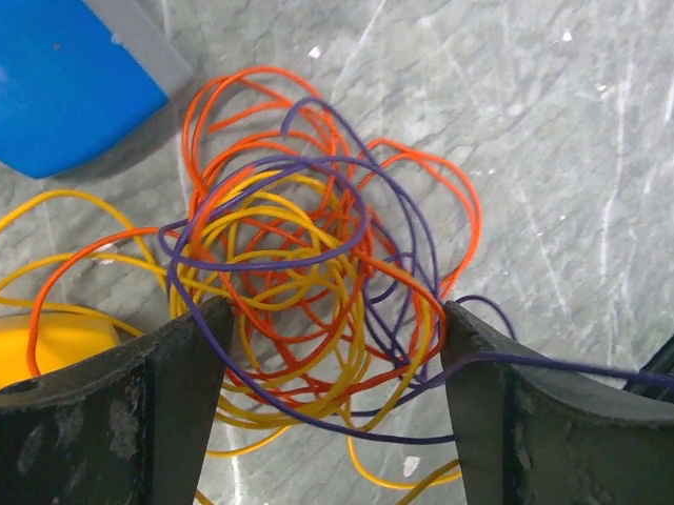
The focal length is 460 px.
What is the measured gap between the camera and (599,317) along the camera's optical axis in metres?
0.26

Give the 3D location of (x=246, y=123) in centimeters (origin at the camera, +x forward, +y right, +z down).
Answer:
(15.5, -3.0, -4.4)

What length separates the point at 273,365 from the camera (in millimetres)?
171

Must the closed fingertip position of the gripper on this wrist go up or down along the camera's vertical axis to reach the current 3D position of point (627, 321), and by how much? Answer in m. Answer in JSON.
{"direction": "down", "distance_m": 0.024}

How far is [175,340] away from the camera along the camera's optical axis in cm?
10.6

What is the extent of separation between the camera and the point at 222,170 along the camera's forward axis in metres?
0.15

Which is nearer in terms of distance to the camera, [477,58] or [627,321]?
[477,58]

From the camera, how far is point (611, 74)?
0.766 feet

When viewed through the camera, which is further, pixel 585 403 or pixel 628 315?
pixel 628 315

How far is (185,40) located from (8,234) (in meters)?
0.08

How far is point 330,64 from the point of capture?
0.17 metres

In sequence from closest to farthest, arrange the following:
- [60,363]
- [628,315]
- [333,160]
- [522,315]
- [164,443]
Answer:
[164,443] → [60,363] → [333,160] → [522,315] → [628,315]

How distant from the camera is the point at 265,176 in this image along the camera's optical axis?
0.14m

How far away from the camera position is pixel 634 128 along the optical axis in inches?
9.77

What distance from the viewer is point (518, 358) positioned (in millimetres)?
94

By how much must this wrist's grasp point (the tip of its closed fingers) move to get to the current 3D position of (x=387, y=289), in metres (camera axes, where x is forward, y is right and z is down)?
(0.040, 0.022, -0.003)

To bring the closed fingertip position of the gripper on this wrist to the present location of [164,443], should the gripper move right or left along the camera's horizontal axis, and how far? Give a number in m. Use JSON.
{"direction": "left", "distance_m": 0.035}

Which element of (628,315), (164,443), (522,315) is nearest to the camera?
(164,443)

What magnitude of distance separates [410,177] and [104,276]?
4.65 inches

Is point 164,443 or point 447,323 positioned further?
point 447,323

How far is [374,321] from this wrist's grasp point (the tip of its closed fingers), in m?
0.04

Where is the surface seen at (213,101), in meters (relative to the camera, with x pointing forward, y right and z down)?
(0.148, -0.040, -0.049)

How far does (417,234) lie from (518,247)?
0.203 ft

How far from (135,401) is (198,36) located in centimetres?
11.4

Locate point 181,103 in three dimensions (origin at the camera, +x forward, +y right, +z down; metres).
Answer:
(0.146, -0.049, -0.047)
